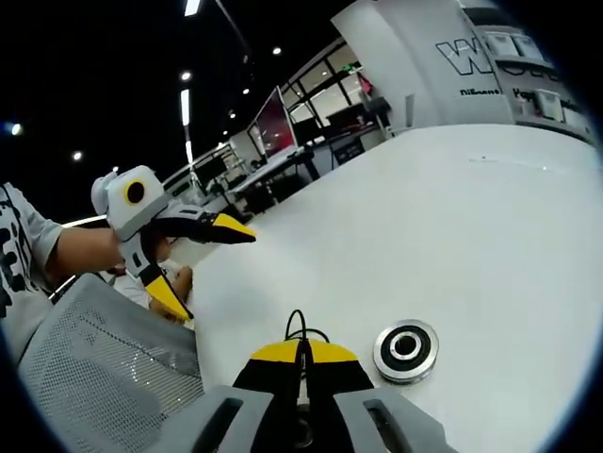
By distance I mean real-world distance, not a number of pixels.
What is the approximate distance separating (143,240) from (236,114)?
15.263 feet

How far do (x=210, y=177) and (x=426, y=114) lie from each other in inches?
125.82

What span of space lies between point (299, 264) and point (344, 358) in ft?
0.622

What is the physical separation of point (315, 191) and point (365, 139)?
1762 millimetres

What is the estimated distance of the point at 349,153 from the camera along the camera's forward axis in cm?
186.0

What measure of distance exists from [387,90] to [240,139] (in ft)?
12.303

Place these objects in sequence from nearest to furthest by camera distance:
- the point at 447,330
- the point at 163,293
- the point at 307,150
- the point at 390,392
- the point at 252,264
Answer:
the point at 390,392 < the point at 447,330 < the point at 163,293 < the point at 252,264 < the point at 307,150

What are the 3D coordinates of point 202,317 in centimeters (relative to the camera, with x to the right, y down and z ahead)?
(-15.5, 11.8, 26.2)

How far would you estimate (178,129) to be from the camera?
2.799m

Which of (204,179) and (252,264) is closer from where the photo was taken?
(252,264)

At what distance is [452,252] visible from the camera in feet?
0.517

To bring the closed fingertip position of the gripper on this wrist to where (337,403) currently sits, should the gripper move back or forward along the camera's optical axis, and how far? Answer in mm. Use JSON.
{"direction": "back", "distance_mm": 77}

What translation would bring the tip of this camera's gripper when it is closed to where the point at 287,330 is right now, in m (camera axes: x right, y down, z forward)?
(-0.019, 0.024, 0.051)

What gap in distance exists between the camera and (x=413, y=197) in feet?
0.900

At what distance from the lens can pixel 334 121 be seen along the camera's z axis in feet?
8.547

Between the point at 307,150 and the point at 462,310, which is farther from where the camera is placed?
the point at 307,150

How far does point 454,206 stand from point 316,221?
0.769 ft

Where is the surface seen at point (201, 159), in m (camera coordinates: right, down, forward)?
(-2.491, -1.980, 4.137)

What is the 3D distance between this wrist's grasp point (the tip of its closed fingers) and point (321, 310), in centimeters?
5.9

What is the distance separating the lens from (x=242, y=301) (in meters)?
0.253

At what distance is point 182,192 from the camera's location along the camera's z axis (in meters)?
4.040

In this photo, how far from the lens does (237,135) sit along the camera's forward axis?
14.045 feet

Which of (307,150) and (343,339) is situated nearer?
(343,339)

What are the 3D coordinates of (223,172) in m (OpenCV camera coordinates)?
(-1.346, -1.151, 3.061)

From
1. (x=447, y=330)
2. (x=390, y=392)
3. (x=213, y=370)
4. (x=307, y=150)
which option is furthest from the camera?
(x=307, y=150)

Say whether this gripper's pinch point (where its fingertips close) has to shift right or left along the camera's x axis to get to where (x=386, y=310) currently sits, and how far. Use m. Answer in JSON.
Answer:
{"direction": "right", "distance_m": 0.065}

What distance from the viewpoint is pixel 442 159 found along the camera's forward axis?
1.143ft
